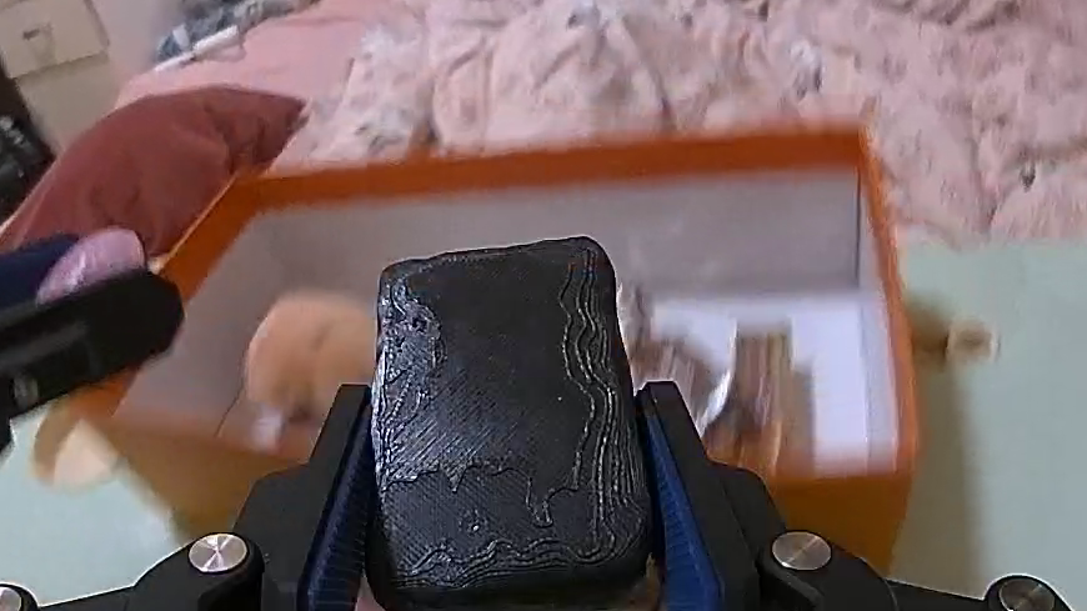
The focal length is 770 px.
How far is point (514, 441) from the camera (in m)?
0.10
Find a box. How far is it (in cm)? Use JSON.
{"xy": [876, 482], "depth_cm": 13.1}
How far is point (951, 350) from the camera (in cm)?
22.1
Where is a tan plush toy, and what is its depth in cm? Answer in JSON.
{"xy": [300, 344], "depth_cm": 26.3}
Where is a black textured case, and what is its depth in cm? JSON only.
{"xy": [507, 431], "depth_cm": 10.2}
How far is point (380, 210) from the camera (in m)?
0.29
